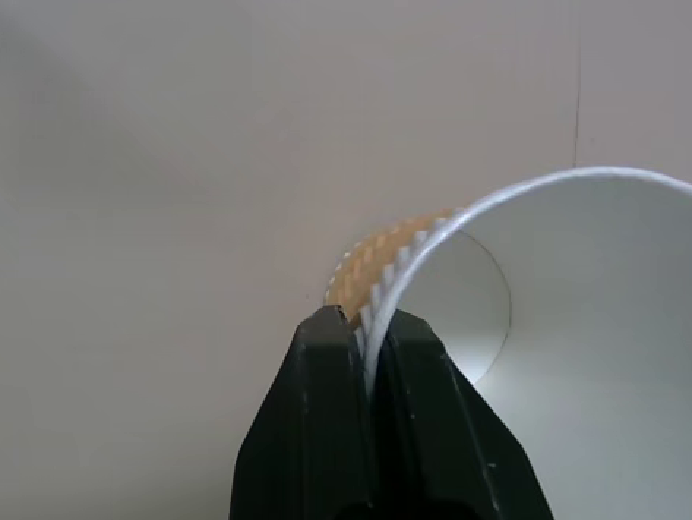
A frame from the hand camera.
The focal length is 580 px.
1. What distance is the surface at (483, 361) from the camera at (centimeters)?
Estimated at 16 centimeters.
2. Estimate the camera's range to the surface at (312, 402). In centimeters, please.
Close to 7 centimeters.
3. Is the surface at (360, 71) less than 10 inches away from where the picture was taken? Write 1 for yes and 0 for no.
1
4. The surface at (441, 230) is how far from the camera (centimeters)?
Maybe 8 centimeters.
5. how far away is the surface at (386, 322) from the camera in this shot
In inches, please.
Depth: 3 inches.
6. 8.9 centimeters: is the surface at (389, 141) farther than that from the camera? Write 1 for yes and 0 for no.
1
